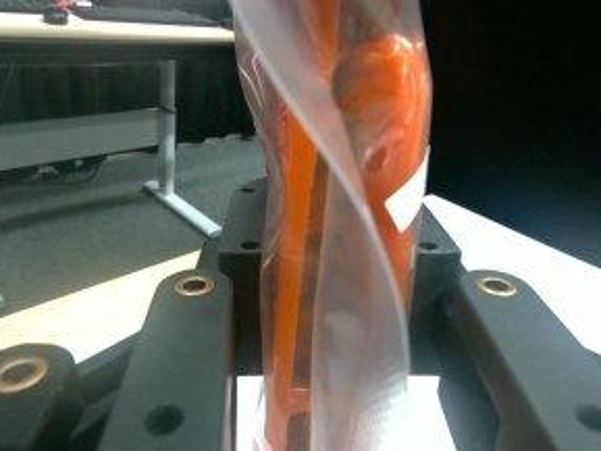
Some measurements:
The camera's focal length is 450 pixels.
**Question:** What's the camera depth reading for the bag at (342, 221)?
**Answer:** 7.2 cm

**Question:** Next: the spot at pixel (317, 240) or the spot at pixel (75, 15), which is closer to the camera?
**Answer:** the spot at pixel (317, 240)

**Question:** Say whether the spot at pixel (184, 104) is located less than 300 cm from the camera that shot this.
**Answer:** yes

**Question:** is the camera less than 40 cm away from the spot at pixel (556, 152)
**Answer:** no

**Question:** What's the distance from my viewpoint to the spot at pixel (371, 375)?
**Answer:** 7.6 cm

